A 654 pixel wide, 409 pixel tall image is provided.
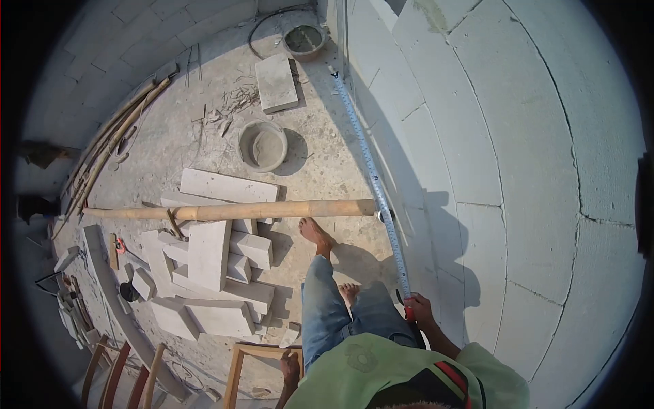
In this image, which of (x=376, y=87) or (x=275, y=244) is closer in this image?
(x=376, y=87)

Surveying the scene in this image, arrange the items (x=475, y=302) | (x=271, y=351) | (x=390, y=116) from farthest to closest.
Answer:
1. (x=271, y=351)
2. (x=390, y=116)
3. (x=475, y=302)

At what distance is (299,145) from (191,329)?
118.3 cm

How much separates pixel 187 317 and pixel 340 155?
1.229m

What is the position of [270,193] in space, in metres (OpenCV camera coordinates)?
(-0.314, -0.057, 1.009)

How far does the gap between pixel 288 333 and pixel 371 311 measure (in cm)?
81.7

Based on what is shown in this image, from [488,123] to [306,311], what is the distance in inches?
27.80

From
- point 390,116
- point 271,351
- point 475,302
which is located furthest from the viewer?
point 271,351

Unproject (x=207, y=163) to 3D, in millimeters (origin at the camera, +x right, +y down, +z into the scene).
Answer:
(-744, -244, 1046)

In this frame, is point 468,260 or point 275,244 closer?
point 468,260

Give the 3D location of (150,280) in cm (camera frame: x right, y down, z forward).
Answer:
(-136.1, 55.9, 101.9)

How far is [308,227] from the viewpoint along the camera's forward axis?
1.108 metres

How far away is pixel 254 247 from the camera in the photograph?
3.069 feet

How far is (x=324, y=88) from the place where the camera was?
1.089m

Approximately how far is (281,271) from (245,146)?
719 mm

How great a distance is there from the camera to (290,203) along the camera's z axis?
83.3cm

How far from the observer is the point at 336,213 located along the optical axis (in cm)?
81.5

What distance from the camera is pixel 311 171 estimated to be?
1.112 meters

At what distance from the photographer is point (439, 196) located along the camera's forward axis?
63.2cm

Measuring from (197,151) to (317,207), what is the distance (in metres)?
0.845

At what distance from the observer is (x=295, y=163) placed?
110.9 centimetres

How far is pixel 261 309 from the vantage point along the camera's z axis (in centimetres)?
93.9

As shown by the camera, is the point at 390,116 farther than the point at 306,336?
Yes
